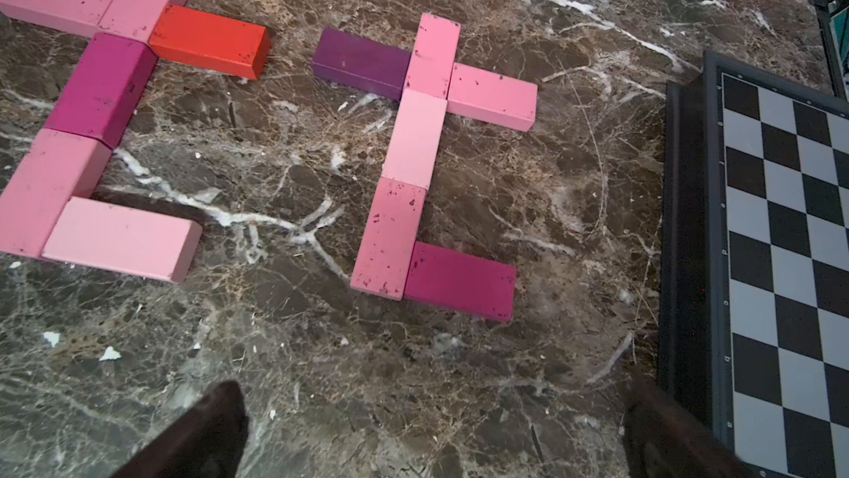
The approach-axis offset between the TCP and the black-and-white checkered board near (823, 399) is 3 inches.
The red block near (221, 44) lies to the gripper's left.
From the end effector fingertips to the magenta block near (102, 93) it is 9 inches.
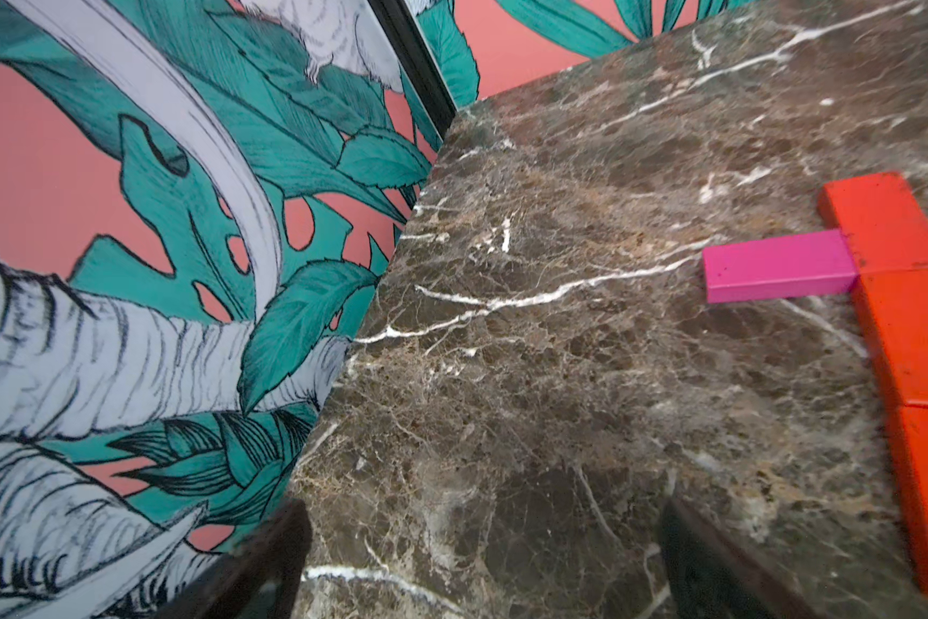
The approach-axis offset between the TCP and the red block near (871, 207) is 5 inches.
The red block near (871, 207) lies to the gripper's right.
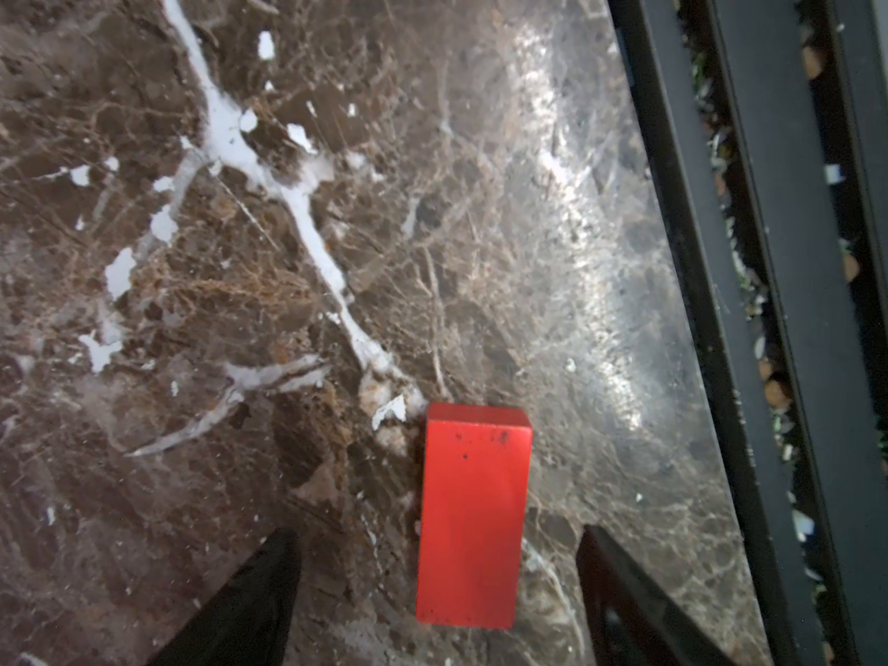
The red block near (478, 438) lies to the gripper's right.
